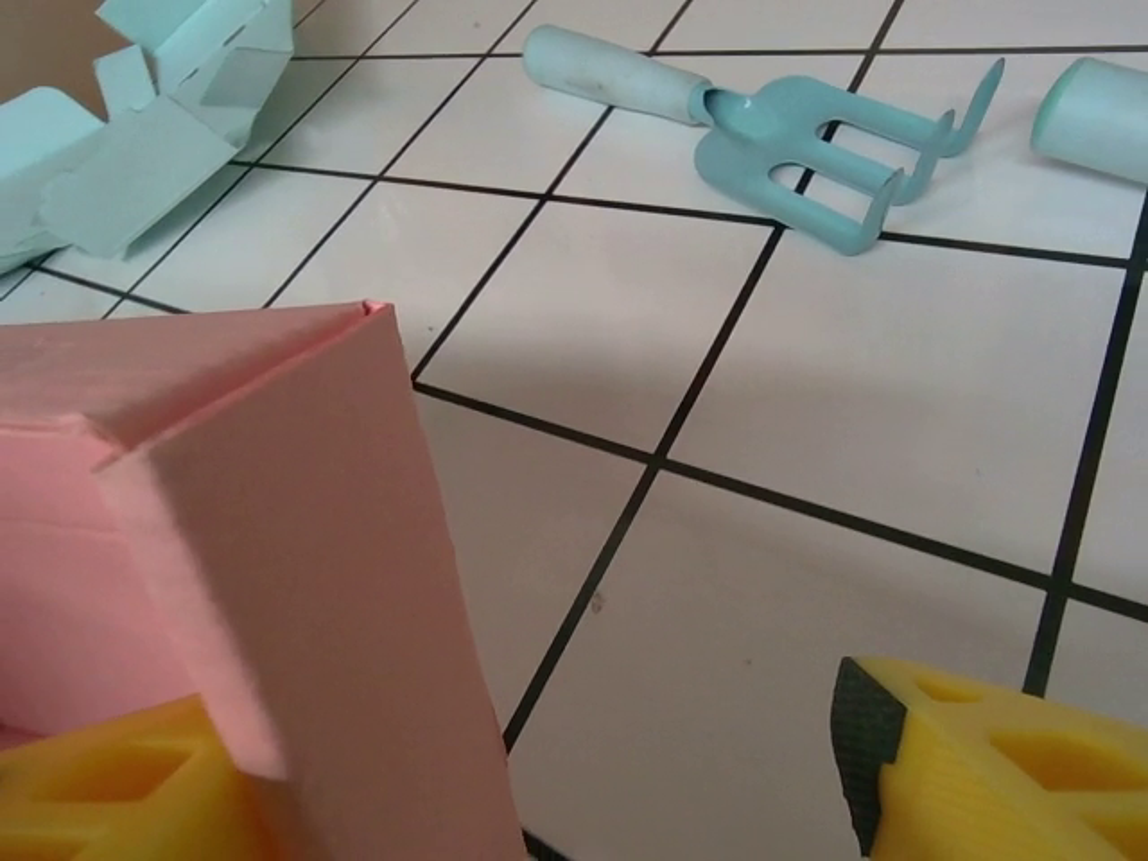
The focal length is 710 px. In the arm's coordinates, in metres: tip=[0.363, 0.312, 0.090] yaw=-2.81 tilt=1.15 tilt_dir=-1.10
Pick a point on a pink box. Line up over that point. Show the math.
Pink box: pixel (225, 524)
Where the gripper would land: (694, 811)
Offset right in the picture ≈ -0.014 m
Offset up in the picture ≈ -0.001 m
Picture right, in the arm's axes = (cos(yaw), sin(yaw)) = (cos(-2.81), sin(-2.81)) = (-0.946, -0.326)
Picture up, in the arm's axes = (-sin(yaw), cos(yaw)) = (0.326, -0.946)
Move = offset right × picture right + offset up × picture up = -0.014 × (-0.946, -0.326) + (-0.001) × (0.326, -0.946) = (0.013, 0.006) m
Target = tip + move = (0.363, 0.312) + (0.013, 0.006) = (0.376, 0.318) m
Length of the move = √(0.013² + 0.006²) = 0.014 m
Lined up to begin with (within 0.02 m)? 0.014 < 0.02, so yes
